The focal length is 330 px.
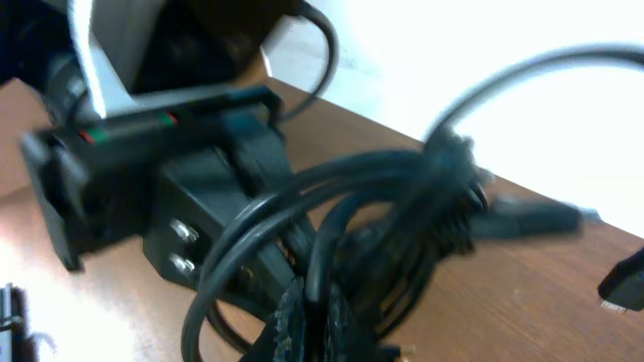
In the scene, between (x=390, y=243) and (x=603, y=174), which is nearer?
(x=390, y=243)

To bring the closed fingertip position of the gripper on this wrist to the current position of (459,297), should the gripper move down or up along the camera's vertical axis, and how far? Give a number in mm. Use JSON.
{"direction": "down", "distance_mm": 120}

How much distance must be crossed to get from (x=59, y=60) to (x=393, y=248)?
0.531ft

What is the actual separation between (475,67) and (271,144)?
19.73 inches

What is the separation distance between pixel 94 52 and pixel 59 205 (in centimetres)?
4.9

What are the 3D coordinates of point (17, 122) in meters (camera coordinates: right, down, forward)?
(-0.665, -0.126, 0.714)

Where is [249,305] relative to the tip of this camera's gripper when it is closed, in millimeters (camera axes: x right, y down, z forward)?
(-26, 12, 27)

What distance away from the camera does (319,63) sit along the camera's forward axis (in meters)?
0.841

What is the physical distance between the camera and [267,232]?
0.104 metres

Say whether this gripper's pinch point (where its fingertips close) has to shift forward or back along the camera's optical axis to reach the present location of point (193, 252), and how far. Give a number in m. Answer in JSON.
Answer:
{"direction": "forward", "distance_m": 0.029}

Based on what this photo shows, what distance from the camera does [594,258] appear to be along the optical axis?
0.442m

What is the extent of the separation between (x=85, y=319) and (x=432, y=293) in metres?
0.507

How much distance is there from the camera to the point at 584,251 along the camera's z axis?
0.452 meters

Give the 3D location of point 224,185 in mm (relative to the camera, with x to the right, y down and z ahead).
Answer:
(-32, 2, 112)

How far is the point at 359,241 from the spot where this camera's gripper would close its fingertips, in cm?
2.2

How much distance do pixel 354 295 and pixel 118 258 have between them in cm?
59.4

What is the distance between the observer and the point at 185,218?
0.111 meters

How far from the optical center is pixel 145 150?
0.104 metres

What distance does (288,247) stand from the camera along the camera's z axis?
0.109 meters

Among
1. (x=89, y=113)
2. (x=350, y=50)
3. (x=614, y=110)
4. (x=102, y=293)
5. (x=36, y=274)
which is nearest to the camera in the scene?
(x=89, y=113)

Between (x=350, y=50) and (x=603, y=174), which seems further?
(x=350, y=50)

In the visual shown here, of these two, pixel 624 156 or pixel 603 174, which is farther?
pixel 603 174

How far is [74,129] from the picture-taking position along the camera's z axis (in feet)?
0.335

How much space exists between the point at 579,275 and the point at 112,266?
0.707m

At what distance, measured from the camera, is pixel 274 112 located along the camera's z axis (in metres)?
0.159

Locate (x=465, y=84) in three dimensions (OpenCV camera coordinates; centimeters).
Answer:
(24.7, -16.0, 55.1)

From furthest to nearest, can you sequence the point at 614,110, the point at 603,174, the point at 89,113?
the point at 603,174 → the point at 614,110 → the point at 89,113
